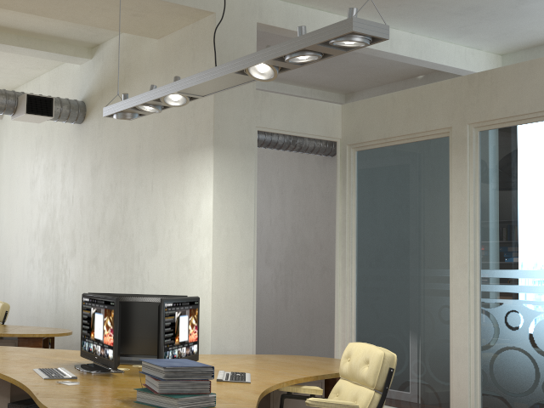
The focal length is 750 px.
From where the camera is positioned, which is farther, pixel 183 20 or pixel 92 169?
pixel 92 169

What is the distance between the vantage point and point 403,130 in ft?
27.3

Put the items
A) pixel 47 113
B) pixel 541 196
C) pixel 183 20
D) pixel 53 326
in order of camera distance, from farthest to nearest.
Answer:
pixel 53 326 > pixel 47 113 > pixel 183 20 > pixel 541 196

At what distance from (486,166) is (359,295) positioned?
1.94 meters

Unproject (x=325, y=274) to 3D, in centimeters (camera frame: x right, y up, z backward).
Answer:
(84, -116, -1301)

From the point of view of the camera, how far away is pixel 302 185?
13.5 metres

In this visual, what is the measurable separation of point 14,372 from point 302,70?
7.39 m

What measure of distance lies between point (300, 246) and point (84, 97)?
16.7 ft

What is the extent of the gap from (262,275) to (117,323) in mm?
9073

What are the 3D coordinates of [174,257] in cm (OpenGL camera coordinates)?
(-103, -57, -810)

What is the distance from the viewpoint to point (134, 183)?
8823mm

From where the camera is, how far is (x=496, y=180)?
7.60m

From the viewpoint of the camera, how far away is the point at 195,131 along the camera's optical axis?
26.2 feet

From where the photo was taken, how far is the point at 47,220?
10.6 meters

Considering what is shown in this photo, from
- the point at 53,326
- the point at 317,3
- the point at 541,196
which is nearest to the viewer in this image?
the point at 541,196

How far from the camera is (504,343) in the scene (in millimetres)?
7418

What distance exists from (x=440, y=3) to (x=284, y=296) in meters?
6.32

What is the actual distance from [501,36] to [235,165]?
13.5ft

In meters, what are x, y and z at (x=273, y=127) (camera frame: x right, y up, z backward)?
(0.00, 0.82, -8.27)

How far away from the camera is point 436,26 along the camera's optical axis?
9637 mm

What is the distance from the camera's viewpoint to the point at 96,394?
4.32 meters

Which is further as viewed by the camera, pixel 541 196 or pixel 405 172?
pixel 405 172
